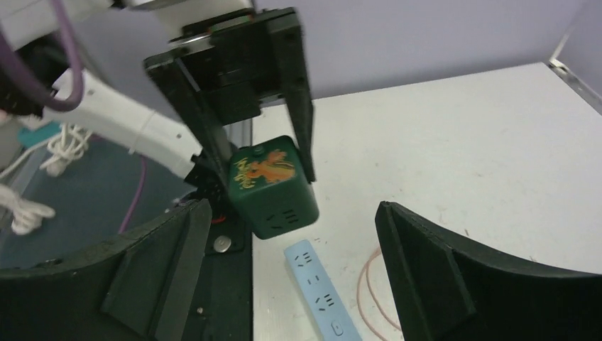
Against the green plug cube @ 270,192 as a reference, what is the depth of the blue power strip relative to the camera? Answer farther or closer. farther
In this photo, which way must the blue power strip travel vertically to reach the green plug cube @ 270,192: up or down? up
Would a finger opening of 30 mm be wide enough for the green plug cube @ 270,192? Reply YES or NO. NO
